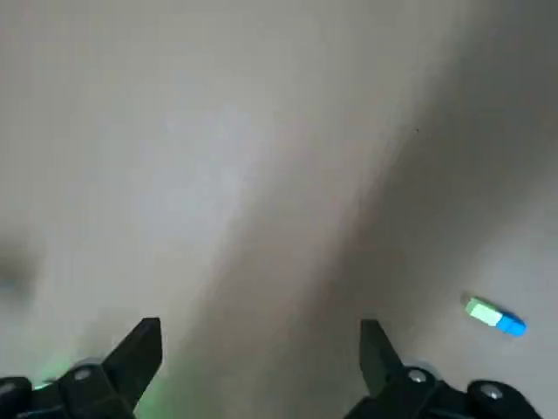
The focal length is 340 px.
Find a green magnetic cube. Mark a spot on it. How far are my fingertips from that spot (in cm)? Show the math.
Where the fingertips would meet: pixel (262, 324), depth ~ 15.6 cm
Green magnetic cube: pixel (479, 309), depth ~ 48.7 cm
Forward = object depth - fingertip depth = 48.7 - 15.6 = 33.1 cm
Right of the fingertips ~ 29.7 cm
Down from the fingertips ~ 8.7 cm
Straight-line distance = sqrt(forward**2 + right**2 + down**2) = sqrt(33.1**2 + 29.7**2 + 8.7**2) = 45.3 cm
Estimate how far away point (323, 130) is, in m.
0.460
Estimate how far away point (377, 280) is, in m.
0.505
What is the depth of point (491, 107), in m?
0.427
